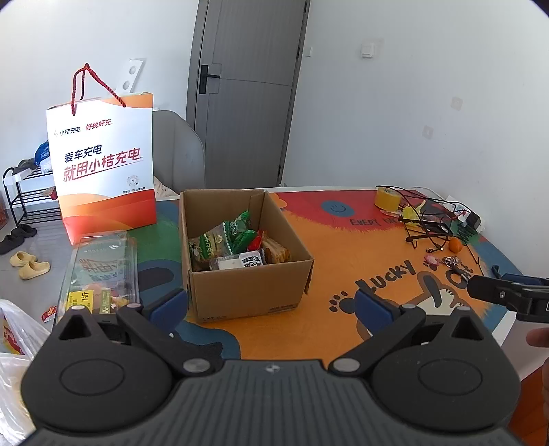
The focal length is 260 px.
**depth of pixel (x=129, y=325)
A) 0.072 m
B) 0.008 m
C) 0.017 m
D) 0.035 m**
A

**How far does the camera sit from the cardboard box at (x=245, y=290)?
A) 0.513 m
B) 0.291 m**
B

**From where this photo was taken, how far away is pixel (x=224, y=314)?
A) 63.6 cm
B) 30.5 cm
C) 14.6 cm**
B

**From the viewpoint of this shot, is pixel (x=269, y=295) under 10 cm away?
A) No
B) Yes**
A

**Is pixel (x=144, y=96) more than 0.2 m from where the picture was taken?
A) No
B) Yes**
B

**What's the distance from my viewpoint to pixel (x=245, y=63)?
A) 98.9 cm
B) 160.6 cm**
B

